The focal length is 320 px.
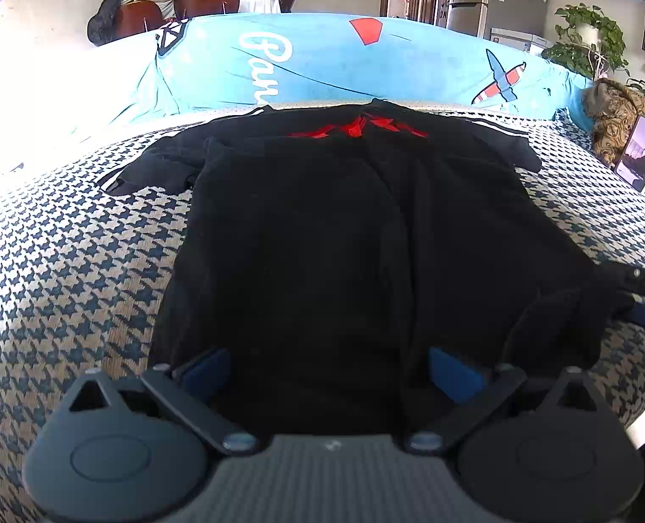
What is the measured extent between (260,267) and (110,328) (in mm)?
105

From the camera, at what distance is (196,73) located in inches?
15.61

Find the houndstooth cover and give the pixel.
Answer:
[71,258]

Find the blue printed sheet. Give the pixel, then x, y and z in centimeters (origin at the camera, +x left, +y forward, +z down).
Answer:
[325, 54], at (-0.2, 43.1, -33.5)

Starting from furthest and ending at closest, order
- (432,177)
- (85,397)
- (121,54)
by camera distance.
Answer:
(121,54), (432,177), (85,397)

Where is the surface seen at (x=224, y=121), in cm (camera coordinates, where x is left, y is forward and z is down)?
(12.2, 35.1, -17.4)

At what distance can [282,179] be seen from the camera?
25.0 centimetres

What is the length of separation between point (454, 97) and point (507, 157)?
234mm

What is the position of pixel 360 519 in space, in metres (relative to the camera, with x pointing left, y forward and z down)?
(-0.006, 0.038, 0.042)

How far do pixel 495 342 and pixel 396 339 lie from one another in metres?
0.061

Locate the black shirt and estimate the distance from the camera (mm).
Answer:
[325, 236], 207 mm

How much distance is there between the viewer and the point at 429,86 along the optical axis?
48.6 centimetres

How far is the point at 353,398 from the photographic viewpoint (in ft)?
0.445

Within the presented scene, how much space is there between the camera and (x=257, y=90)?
0.435 meters

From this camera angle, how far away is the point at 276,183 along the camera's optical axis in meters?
0.245

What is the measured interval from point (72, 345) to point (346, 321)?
0.178m

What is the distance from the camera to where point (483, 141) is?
0.363 metres

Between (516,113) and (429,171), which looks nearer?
(429,171)

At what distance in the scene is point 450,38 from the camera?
454 millimetres

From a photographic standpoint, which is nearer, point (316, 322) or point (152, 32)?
point (316, 322)
